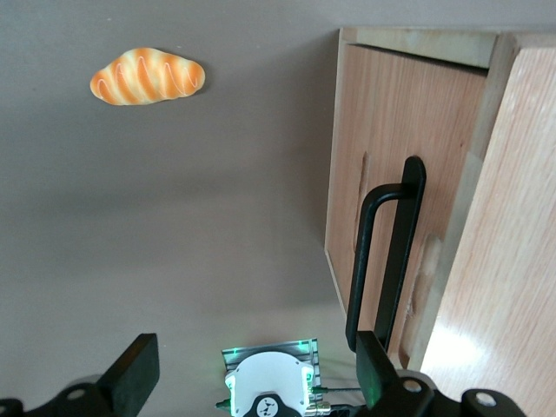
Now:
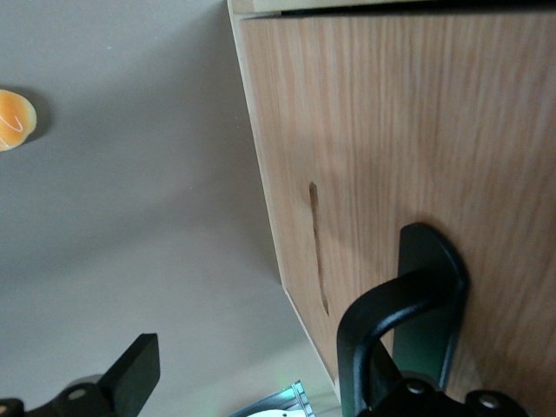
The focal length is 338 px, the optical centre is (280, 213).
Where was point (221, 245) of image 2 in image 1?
[289, 200]
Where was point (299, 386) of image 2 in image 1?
[314, 344]
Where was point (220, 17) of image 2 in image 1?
[331, 40]
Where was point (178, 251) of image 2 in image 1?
[258, 195]
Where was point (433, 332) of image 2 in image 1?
[406, 217]
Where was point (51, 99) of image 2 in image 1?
[215, 72]
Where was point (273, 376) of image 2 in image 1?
[297, 325]
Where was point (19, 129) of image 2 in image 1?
[194, 86]
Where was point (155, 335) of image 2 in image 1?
on the gripper
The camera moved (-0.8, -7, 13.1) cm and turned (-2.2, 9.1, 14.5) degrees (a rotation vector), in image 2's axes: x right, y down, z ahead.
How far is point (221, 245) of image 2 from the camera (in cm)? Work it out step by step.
Same point in image 1: (289, 200)
Lens distortion: small
Without the rotation = (289, 200) rotated by (2.2, -9.1, -14.5) degrees = (230, 192)
Disparity in y = 192 − 245 = -53 px
Pixels from centre = 192 − 213 = -21 px
Depth = (focal length × move down − pixels from centre × move ahead) / disparity = (338 × (-7) − (-21) × 13.1) / (-53) = (-2366 − (-275.1)) / (-53) = -2090.9 / (-53) = 39.5 cm
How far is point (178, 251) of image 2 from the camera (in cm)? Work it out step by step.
Same point in image 1: (258, 195)
Lens distortion: small
Without the rotation = (258, 195) rotated by (2.2, -9.1, -14.5) degrees = (198, 195)
Disparity in y = 195 − 251 = -56 px
Pixels from centre = 195 − 213 = -18 px
Depth = (focal length × move down − pixels from centre × move ahead) / disparity = (338 × (-7) − (-18) × 13.1) / (-56) = (-2366 − (-235.8)) / (-56) = -2130.2 / (-56) = 38.0 cm
